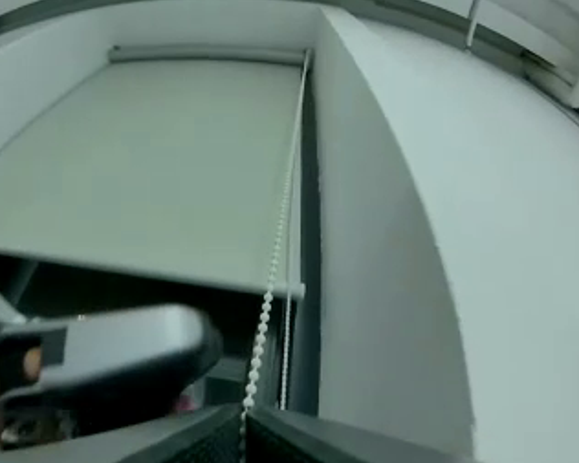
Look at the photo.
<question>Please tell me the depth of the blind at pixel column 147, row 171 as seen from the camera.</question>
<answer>46.8 centimeters</answer>
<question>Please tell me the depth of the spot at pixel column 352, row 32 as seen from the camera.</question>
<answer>52.1 centimeters</answer>
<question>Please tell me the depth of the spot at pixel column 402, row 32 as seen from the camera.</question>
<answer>102.0 centimeters</answer>
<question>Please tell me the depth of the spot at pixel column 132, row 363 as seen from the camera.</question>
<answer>9.3 centimeters</answer>
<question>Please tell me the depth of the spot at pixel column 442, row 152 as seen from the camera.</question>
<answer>20.7 centimeters</answer>
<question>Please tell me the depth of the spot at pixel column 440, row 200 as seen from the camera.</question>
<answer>16.3 centimeters</answer>
